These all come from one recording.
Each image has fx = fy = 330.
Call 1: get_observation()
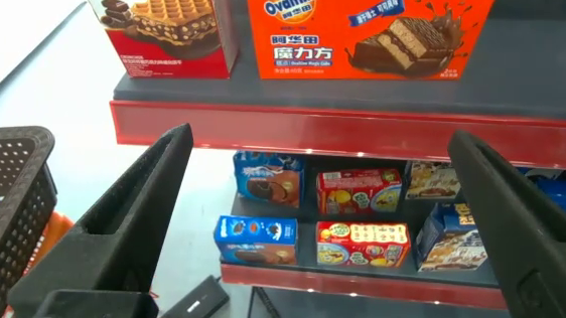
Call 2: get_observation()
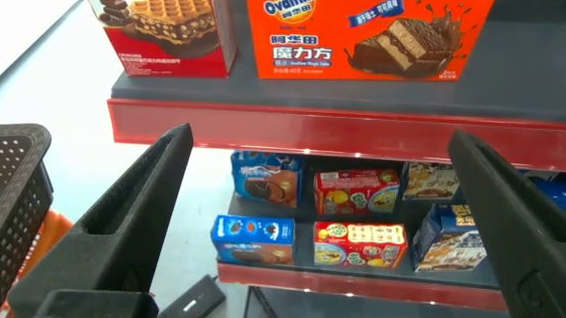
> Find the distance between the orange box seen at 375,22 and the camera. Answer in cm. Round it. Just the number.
22
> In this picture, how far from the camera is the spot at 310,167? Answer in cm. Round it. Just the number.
59
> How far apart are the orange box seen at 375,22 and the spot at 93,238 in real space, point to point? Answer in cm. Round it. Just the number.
21
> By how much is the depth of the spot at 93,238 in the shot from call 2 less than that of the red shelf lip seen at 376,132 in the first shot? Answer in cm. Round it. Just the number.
16
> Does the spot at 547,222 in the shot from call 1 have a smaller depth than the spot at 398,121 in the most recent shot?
yes
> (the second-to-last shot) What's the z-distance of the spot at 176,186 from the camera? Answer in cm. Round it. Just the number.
12
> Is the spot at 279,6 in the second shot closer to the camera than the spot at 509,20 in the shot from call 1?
yes
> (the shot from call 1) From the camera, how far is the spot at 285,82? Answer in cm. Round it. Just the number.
26
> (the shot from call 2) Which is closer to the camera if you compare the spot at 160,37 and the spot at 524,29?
spot at 160,37
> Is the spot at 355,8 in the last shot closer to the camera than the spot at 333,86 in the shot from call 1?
yes
